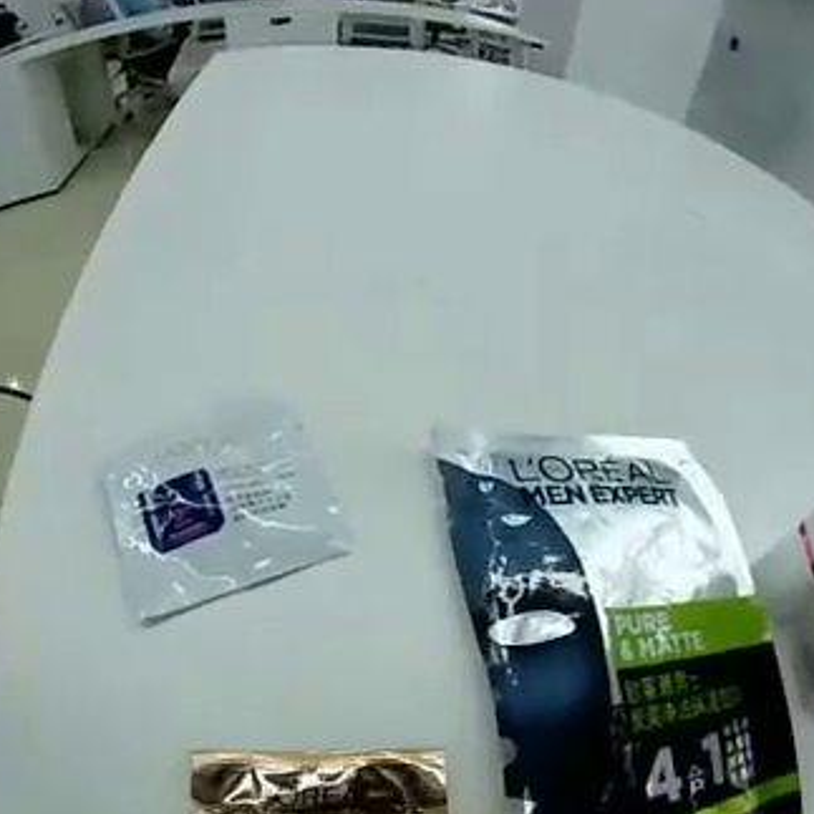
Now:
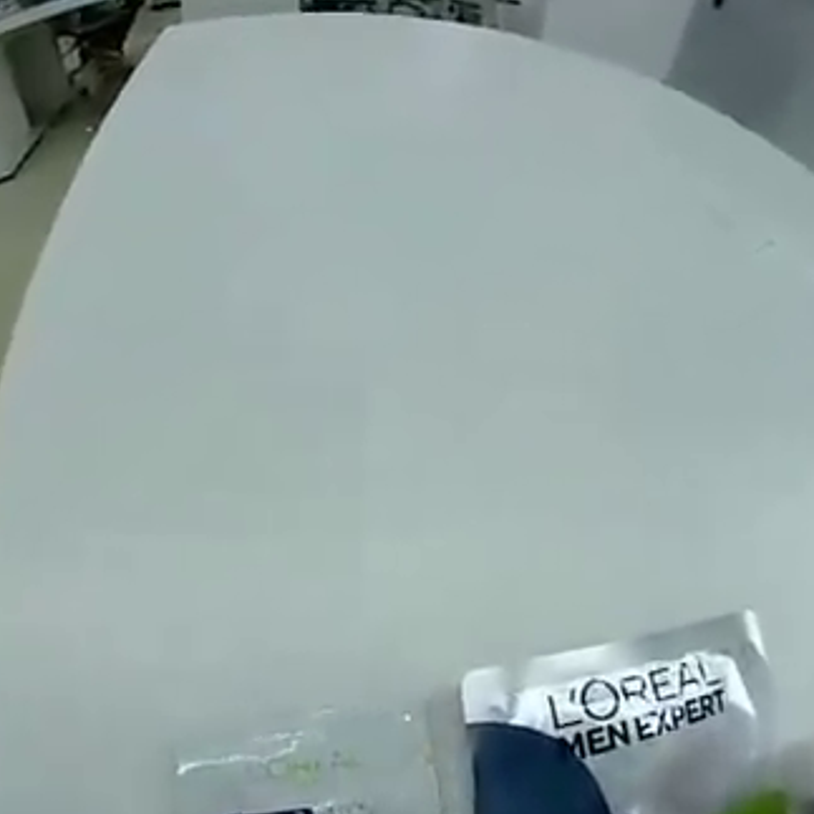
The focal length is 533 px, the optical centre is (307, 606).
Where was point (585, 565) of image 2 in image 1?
[537, 387]
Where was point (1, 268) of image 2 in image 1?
[42, 277]
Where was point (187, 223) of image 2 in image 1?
[236, 184]
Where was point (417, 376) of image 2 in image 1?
[404, 273]
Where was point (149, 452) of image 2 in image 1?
[201, 304]
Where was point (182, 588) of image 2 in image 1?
[217, 377]
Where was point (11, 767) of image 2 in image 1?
[50, 501]
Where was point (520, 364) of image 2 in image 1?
[486, 272]
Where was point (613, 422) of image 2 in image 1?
[562, 311]
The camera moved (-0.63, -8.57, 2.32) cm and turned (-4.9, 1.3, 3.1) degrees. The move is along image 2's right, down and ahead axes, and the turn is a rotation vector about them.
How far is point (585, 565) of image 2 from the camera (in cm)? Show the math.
Same point in image 1: (537, 387)
Lens distortion: too large to triangulate
Estimated depth ~ 13.9 cm
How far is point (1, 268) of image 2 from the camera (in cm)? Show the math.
Same point in image 1: (42, 277)
Lens distortion: too large to triangulate
Estimated depth ~ 117.5 cm
